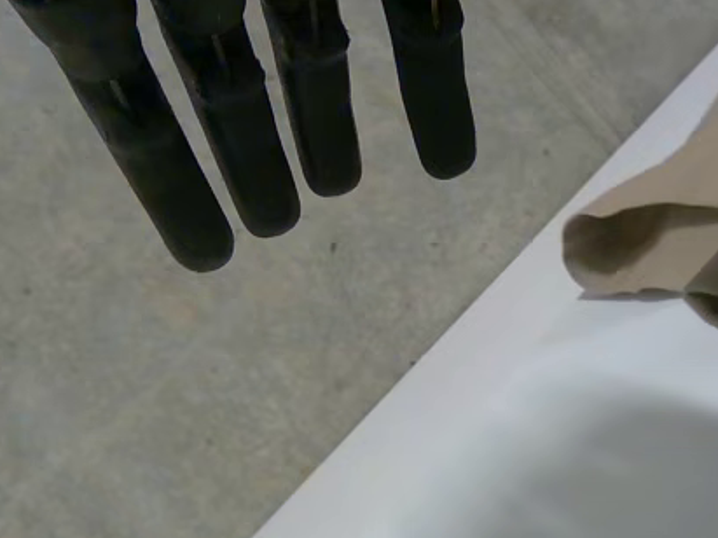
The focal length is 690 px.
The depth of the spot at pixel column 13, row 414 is 0.459 m.
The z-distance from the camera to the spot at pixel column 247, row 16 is 0.484 m.
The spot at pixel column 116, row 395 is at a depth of 0.467 m.
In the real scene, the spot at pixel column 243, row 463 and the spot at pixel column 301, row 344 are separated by 0.092 m, point to point.
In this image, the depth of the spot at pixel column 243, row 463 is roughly 0.476 m.
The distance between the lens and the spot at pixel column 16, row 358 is 0.460 m.
